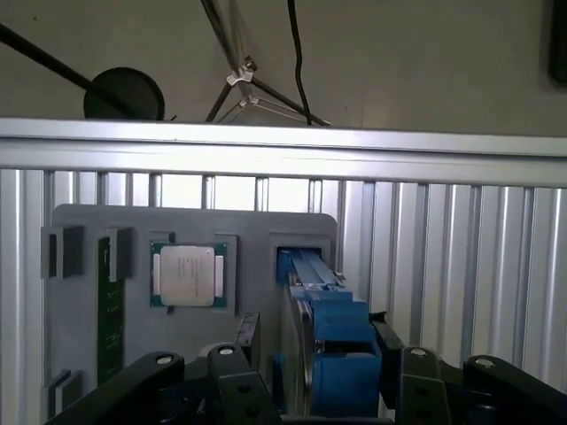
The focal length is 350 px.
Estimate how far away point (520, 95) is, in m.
1.063
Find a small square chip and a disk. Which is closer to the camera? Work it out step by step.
Small square chip: pixel (188, 275), depth: about 23.9 cm
Disk: pixel (328, 311), depth: about 11.9 cm
Comparison: 11.9 < 23.9
Closer: disk
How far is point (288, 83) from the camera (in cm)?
105.3
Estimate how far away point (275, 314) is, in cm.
25.0
